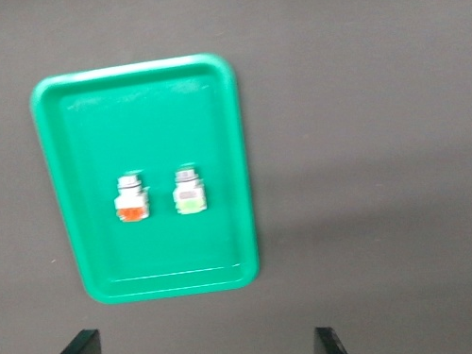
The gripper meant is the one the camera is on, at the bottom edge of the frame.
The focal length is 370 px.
In the gripper frame, what is the left/right and up/down move toward the green tray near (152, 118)?
Answer: Left: 10.0 cm, up: 16.4 cm
How far forward until the jaws are level with the green tray?
Answer: 35.4 cm
